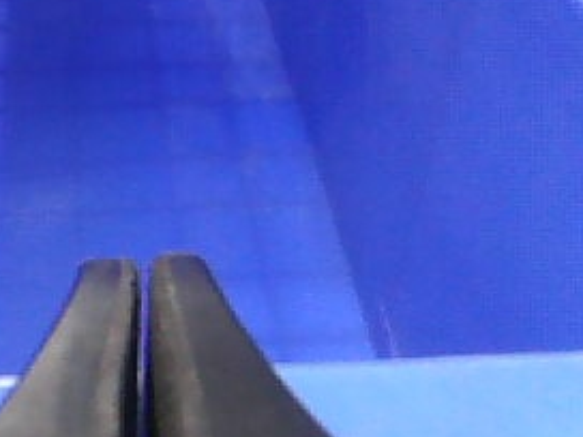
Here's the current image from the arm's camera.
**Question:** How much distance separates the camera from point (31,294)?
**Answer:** I'd say 35.6 centimeters.

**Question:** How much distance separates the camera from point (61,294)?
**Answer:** I'd say 35.7 centimeters.

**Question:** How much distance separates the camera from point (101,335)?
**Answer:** I'd say 9.8 centimeters.

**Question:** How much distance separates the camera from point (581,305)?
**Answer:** I'd say 22.5 centimeters.

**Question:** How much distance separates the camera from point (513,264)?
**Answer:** I'd say 25.4 centimeters.

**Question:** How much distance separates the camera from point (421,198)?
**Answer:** I'd say 30.7 centimeters.

